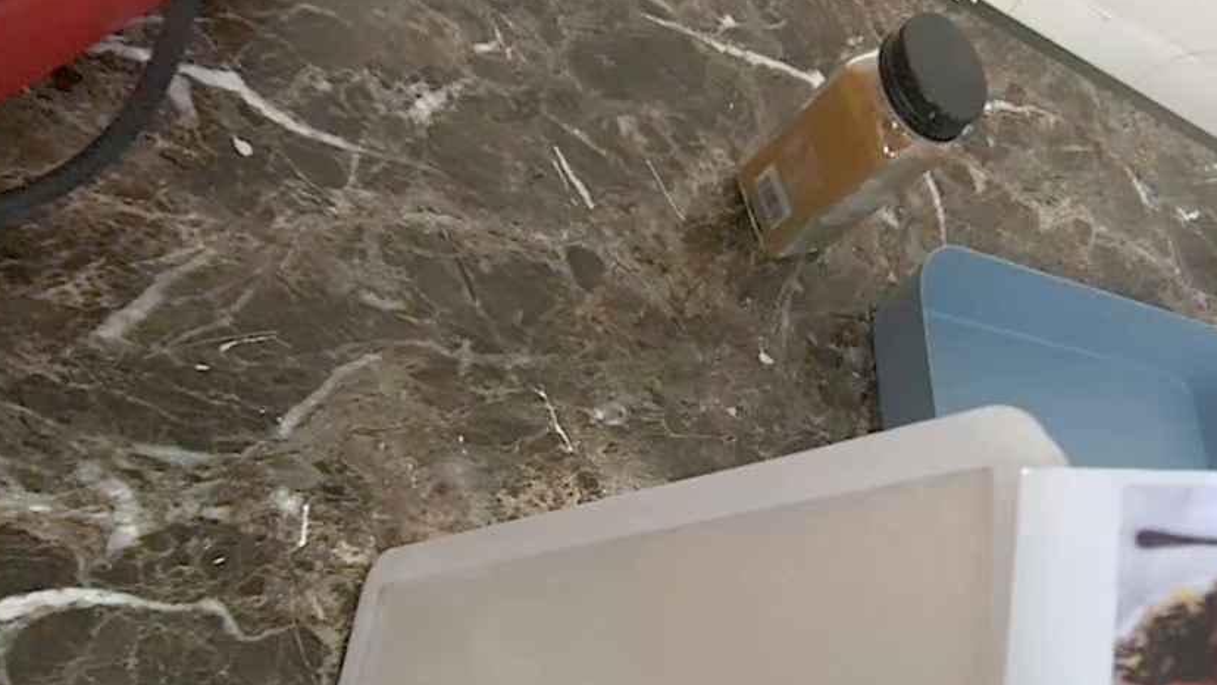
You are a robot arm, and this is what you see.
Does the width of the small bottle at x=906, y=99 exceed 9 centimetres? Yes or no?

No

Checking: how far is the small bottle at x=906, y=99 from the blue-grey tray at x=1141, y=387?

Approximately 27.8 centimetres.

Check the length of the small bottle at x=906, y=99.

around 10.8 centimetres

